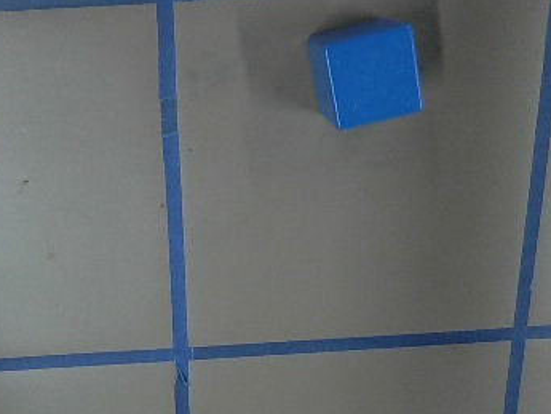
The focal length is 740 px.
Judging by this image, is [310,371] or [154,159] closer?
[154,159]

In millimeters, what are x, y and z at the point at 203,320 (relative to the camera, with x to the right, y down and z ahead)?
(-49, 77, 503)

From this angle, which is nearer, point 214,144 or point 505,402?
point 214,144

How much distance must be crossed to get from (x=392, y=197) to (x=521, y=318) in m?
0.133

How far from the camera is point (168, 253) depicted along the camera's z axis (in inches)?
19.10

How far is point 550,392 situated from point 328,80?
0.299m

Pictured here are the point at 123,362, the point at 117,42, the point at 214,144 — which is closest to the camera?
the point at 117,42

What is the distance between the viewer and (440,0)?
18.25 inches

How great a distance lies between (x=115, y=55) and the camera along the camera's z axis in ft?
1.450

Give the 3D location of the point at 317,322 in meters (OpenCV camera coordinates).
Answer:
(0.028, 0.079, 0.517)

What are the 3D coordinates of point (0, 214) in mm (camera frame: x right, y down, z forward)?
(-175, 5, 460)

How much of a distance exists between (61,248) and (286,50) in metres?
0.191

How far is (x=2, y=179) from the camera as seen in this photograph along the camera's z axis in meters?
0.453

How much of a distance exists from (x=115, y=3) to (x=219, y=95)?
0.270 ft

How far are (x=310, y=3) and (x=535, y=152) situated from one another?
0.579ft

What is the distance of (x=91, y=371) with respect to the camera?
50.3 cm

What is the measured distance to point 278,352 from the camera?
1.703 feet

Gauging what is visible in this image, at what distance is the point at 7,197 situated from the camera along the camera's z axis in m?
0.457

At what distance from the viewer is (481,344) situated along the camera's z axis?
21.28 inches

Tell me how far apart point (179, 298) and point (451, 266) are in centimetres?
18.4

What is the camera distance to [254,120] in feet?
1.534

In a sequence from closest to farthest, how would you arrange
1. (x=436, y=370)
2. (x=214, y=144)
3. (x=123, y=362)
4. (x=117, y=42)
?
(x=117, y=42) < (x=214, y=144) < (x=123, y=362) < (x=436, y=370)

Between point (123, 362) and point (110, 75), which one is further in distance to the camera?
point (123, 362)
